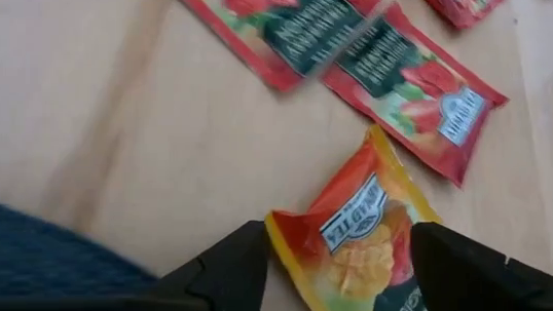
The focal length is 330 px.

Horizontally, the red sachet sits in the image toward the right.
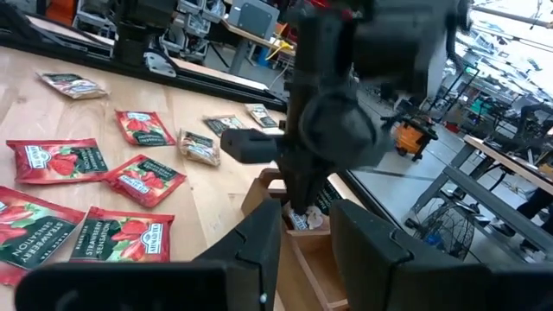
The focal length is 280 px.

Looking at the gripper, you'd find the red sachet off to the left in this shot.
